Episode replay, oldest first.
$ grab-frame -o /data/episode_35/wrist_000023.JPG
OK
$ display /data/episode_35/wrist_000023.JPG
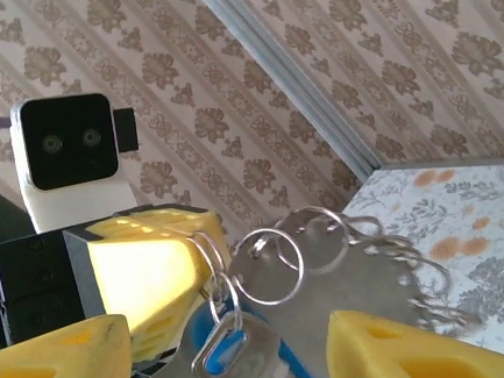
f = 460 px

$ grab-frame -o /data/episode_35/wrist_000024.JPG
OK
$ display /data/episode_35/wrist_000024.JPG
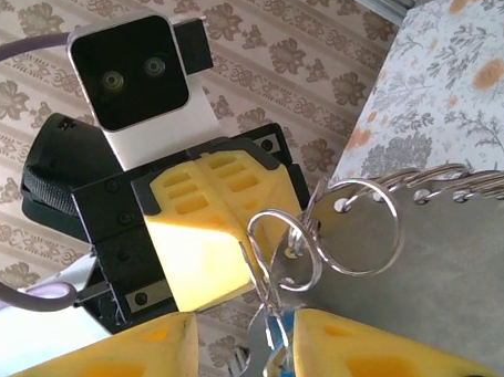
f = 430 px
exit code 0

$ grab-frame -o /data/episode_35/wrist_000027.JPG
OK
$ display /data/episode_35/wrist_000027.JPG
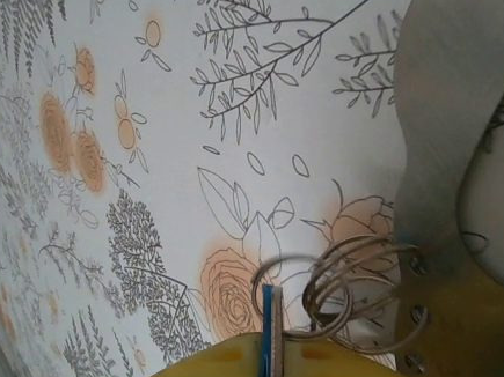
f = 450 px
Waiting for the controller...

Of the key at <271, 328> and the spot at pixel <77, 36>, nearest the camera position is the key at <271, 328>.
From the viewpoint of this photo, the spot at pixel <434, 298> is 8.4 cm away.
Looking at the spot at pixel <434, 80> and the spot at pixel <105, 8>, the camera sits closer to the spot at pixel <434, 80>.
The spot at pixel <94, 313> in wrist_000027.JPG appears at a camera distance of 23.9 cm.
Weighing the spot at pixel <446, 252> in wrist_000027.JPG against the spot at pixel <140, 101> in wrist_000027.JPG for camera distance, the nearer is the spot at pixel <446, 252> in wrist_000027.JPG.
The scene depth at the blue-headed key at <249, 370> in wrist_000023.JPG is 13.3 cm.
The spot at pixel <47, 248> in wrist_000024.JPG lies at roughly 75.6 cm from the camera.
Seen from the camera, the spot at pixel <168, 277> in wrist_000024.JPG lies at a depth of 13.6 cm.
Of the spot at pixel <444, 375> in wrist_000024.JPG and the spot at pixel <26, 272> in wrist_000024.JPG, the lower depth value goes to the spot at pixel <444, 375> in wrist_000024.JPG.
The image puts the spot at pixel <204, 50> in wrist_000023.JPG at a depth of 83.4 cm.
